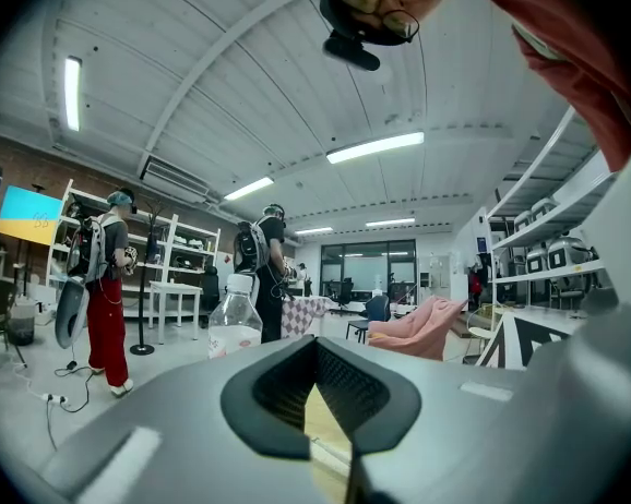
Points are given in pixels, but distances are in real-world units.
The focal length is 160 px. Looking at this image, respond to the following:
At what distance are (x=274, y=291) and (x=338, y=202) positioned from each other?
294.3 cm

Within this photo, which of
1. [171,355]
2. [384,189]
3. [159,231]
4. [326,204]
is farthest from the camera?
[326,204]

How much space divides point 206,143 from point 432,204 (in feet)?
14.200

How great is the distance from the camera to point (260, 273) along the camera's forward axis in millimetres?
1224

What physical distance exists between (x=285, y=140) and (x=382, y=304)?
2.592 m

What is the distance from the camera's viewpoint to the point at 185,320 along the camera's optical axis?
7.646ft

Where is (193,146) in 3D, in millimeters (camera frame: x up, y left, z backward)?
(1598, 1815, -1864)

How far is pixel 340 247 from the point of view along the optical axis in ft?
16.488

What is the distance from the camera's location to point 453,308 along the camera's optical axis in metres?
0.893

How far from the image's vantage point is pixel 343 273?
15.983ft

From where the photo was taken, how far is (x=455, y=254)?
3.916 meters

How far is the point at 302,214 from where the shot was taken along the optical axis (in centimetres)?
433.7

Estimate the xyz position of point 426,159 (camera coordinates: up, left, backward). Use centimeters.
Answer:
(140.8, -171.3, -208.7)

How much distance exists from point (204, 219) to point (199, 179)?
924 mm

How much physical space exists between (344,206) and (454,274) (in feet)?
11.790

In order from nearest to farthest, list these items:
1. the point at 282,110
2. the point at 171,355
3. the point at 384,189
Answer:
the point at 171,355
the point at 282,110
the point at 384,189

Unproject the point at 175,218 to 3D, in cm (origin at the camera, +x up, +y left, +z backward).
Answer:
(57.2, 239.2, -226.1)

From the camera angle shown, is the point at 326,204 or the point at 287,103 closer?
the point at 287,103

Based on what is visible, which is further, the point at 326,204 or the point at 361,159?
the point at 326,204

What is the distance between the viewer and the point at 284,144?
6.711ft

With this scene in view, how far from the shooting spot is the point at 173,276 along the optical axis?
2.246 metres

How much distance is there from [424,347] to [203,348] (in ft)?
7.252
